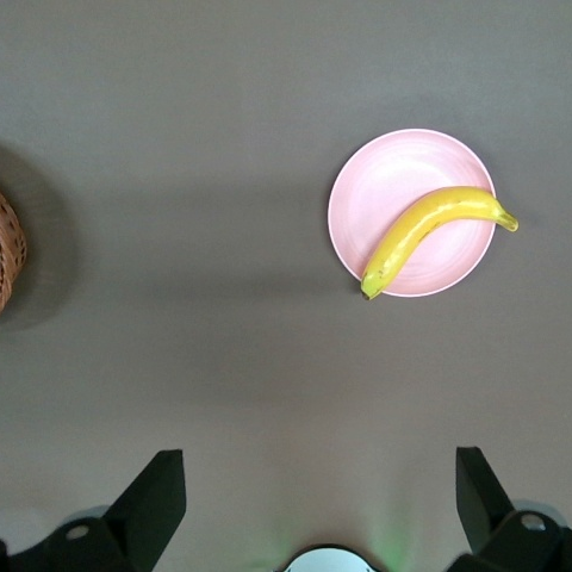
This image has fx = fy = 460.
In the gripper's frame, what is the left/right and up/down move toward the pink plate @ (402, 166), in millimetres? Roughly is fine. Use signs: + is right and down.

+75, -158

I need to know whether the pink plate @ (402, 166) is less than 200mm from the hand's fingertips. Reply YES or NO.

NO

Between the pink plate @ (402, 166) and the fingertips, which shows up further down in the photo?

the fingertips

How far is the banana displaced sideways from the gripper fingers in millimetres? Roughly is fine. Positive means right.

+120

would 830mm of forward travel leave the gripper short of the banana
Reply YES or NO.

NO

